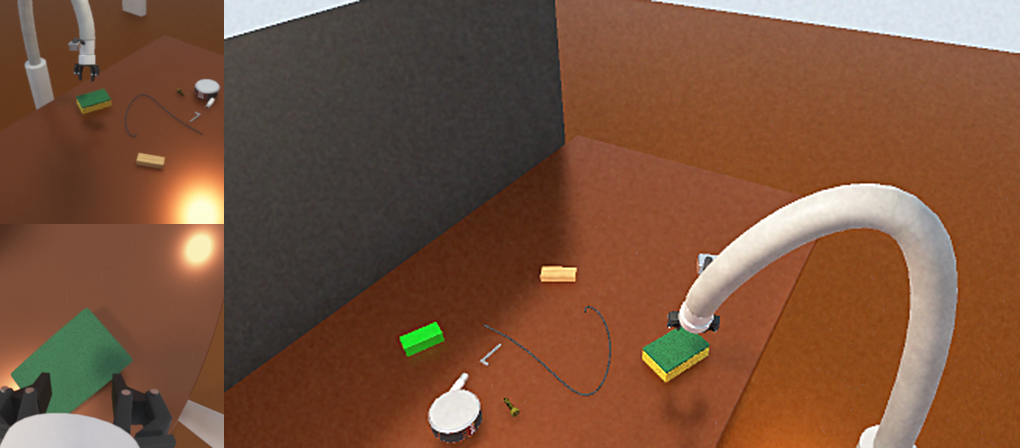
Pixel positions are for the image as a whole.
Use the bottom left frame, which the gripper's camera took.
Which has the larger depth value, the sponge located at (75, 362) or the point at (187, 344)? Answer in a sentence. The point at (187, 344) is farther.
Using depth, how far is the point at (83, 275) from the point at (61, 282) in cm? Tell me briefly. 2.9 centimetres
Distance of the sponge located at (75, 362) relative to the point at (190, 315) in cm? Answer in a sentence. It's about 14.8 centimetres.
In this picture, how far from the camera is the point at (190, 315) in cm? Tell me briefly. Somewhere near 22.5 centimetres.
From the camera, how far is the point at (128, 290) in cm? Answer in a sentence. It's roughly 22.8 centimetres from the lens.
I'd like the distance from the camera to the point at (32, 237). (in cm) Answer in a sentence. That's 24.0 centimetres.
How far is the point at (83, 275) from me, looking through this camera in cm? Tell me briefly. Roughly 23.0 centimetres.
